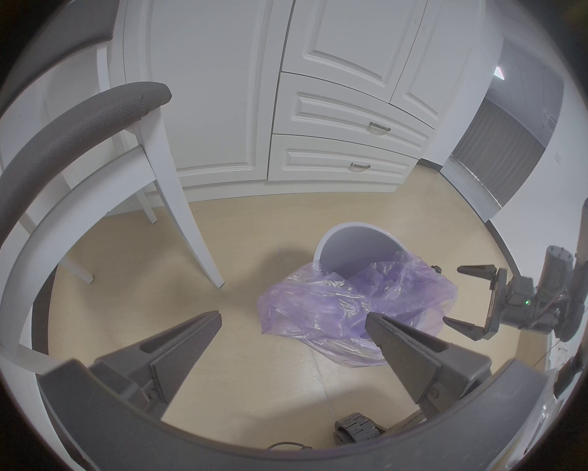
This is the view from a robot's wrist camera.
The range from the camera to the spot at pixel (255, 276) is forty-five centimetres.
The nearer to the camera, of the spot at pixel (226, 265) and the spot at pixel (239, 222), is the spot at pixel (226, 265).
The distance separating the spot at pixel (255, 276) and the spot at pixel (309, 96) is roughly fifty-five centimetres.
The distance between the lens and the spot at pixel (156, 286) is thirty-six centimetres.
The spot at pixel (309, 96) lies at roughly thirty-seven centimetres from the camera.
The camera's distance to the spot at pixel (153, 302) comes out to thirty-three centimetres.
